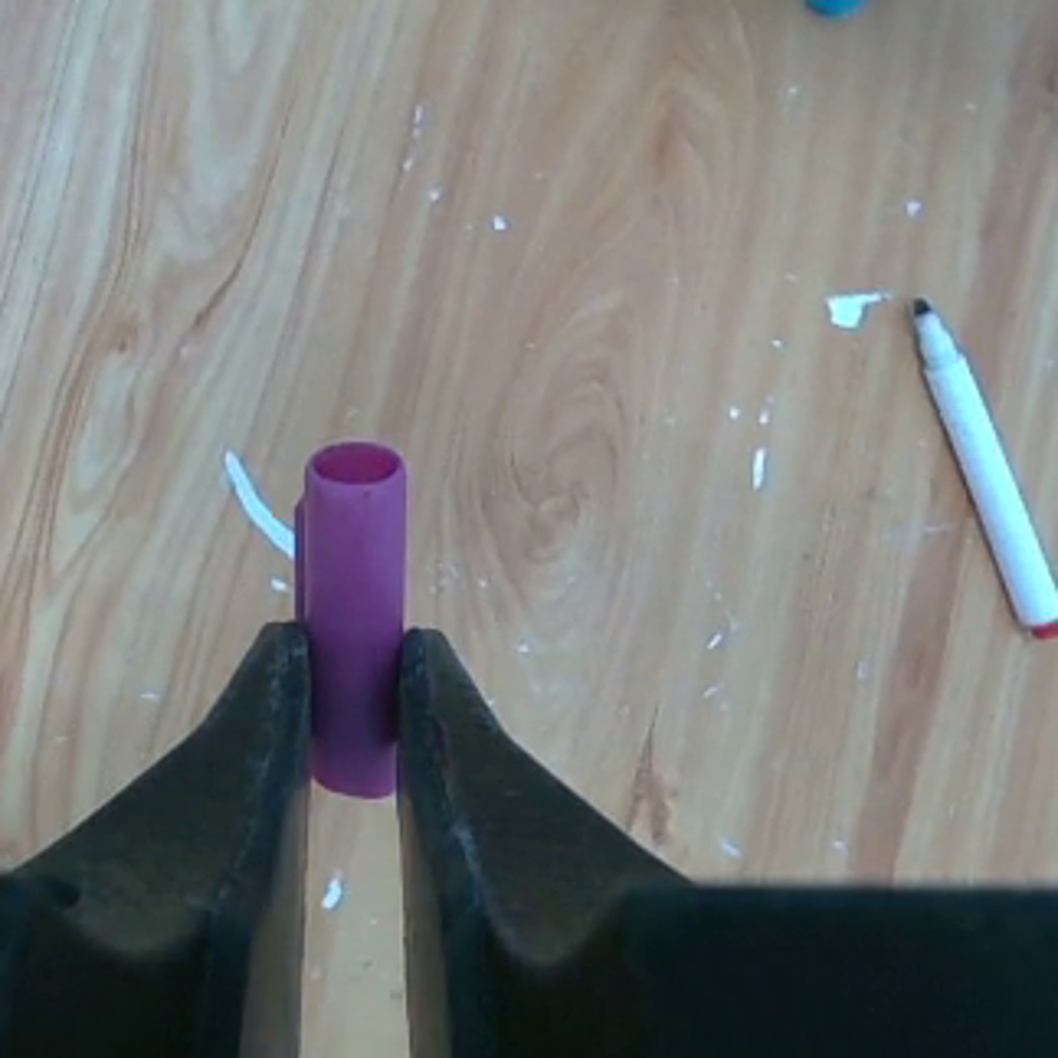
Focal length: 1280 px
At its longest, the purple cap at [352, 515] measures roughly 41 millimeters.
Between the white pen at [990, 483] and the purple cap at [352, 515], the one that lies farther from the camera is the white pen.
In reality, the purple cap at [352, 515] is 11 millimeters wide.
